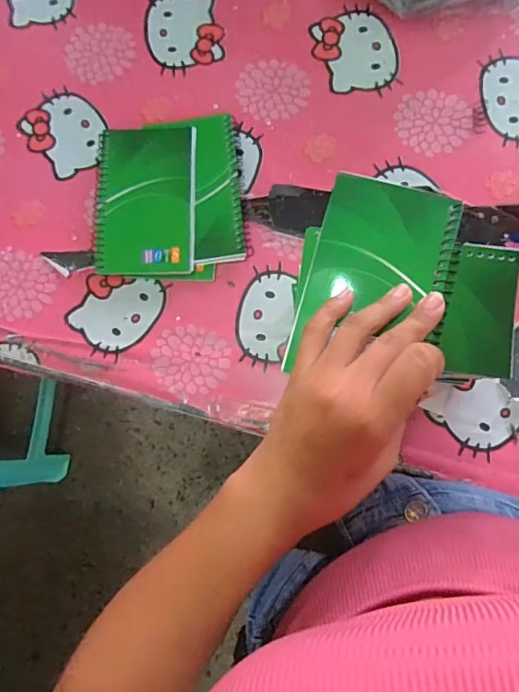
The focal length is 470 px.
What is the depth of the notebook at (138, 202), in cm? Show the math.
Opposite edges: (144, 127), (144, 276)
True size ≈ 12.7 cm
Size in pixels = 276 - 127 = 149 px
Distance = focal length · true size / size in pixels = 470 · 12.7 / 149 = 40.1 cm
